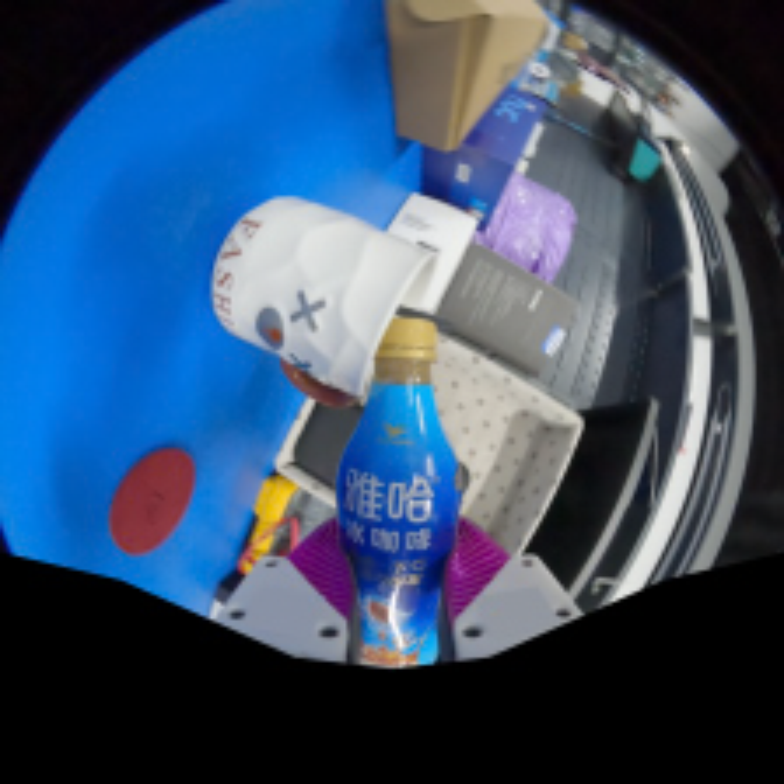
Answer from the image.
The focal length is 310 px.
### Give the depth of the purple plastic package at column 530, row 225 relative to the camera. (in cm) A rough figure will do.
41 cm.

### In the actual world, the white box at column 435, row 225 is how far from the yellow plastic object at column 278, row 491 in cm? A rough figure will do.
38 cm.

